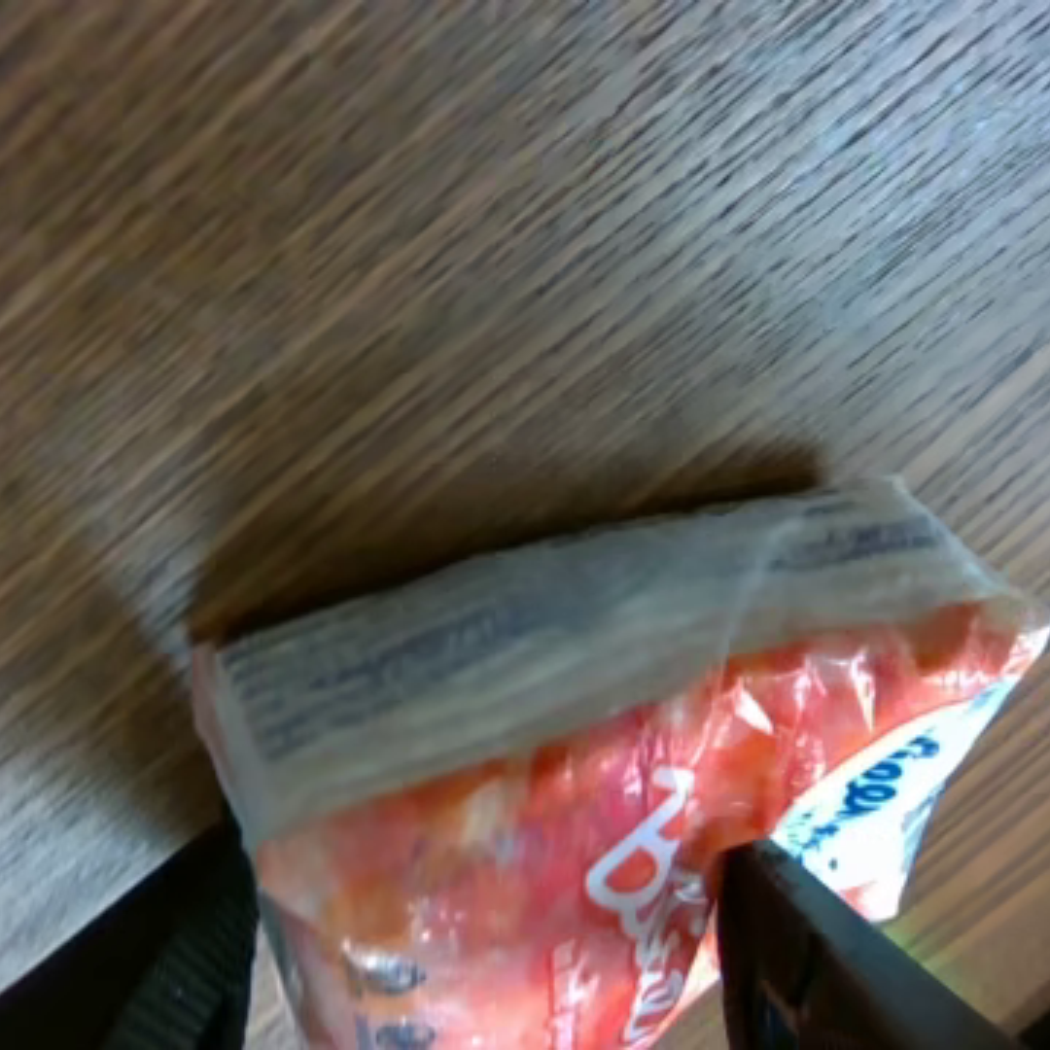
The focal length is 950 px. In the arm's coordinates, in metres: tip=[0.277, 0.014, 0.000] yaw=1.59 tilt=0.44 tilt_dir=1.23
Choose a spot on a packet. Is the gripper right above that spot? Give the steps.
Packet: pixel (654, 689)
Spot straight below the gripper: (485, 868)
Gap right in the image: about 0.012 m
Gap up in the image: about 0.026 m
Image right, in the arm's axes = (cos(yaw), sin(yaw)) = (cos(1.59), sin(1.59)) = (-0.019, 1.000)
Image up, in the arm's axes = (-sin(yaw), cos(yaw)) = (-1.000, -0.019)
Move = gap right * image right + gap up * image up = 0.012 * (-0.019, 1.000) + 0.026 * (-1.000, -0.019) = (-0.026, 0.012) m
Target = tip + move = (0.277, 0.014) + (-0.026, 0.012) = (0.251, 0.026) m
Distance to move = sqrt((-0.026)^2 + 0.012^2) = 0.029 m
Lined up (within 0.02 m)? 0.029 >= 0.02, so no
